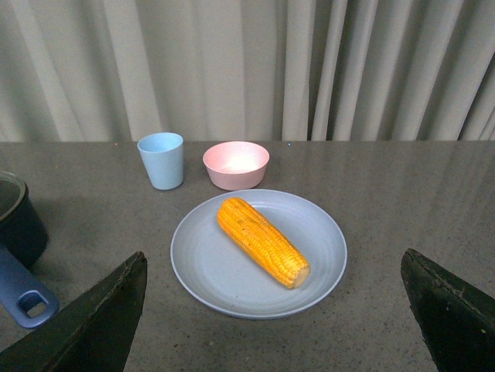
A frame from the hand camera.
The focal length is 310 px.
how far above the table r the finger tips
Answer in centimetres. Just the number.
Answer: 22.9
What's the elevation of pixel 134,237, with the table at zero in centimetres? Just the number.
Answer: 0.0
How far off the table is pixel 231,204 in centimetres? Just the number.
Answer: 5.1
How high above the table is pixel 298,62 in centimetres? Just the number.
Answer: 17.5
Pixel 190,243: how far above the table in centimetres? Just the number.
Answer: 1.6
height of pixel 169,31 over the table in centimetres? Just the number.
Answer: 22.8
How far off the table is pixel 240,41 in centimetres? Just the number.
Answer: 21.5
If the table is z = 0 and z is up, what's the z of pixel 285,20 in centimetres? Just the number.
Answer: 24.7
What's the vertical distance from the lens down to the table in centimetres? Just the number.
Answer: 30.3
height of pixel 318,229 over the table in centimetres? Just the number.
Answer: 1.7
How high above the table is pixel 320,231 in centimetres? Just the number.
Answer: 1.6
